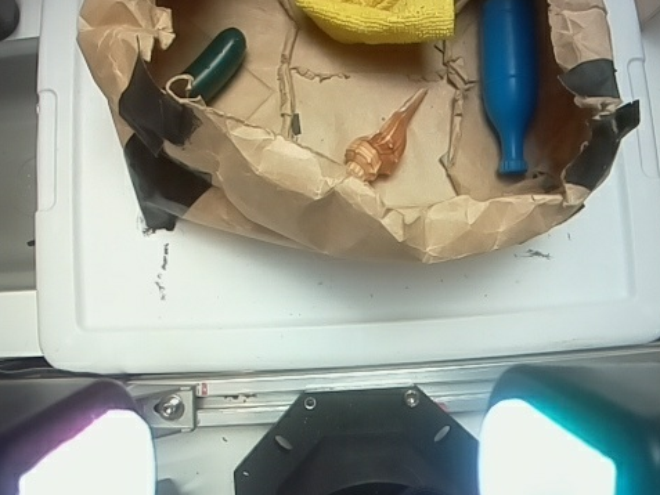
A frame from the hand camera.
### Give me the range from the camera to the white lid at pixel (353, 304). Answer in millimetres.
About 287 millimetres.

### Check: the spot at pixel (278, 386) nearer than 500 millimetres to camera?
Yes.

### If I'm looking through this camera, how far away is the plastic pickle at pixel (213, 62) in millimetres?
About 276 millimetres.

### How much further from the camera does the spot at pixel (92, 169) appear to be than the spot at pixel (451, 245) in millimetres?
About 105 millimetres.

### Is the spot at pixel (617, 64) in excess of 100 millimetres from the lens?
Yes.

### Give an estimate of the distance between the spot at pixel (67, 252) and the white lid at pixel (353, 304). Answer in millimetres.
About 190 millimetres.

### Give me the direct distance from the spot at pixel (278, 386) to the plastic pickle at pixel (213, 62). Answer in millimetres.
About 204 millimetres.

